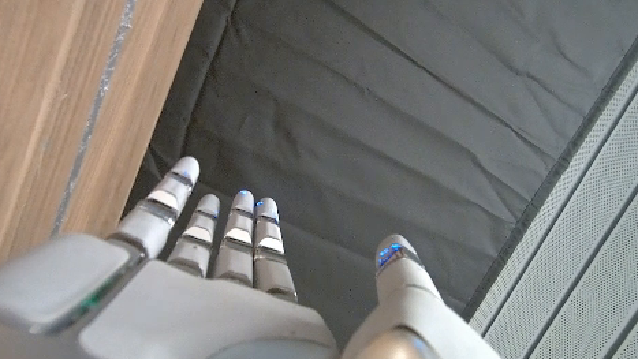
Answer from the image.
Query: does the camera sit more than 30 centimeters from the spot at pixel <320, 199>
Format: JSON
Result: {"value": true}
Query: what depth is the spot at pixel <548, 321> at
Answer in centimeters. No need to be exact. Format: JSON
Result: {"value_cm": 126}
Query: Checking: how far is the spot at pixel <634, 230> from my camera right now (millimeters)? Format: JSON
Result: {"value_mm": 1210}
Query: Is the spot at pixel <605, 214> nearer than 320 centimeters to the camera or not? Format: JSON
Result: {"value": true}
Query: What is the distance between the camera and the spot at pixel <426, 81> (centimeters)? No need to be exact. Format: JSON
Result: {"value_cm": 65}
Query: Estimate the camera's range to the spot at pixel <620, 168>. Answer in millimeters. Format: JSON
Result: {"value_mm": 1327}
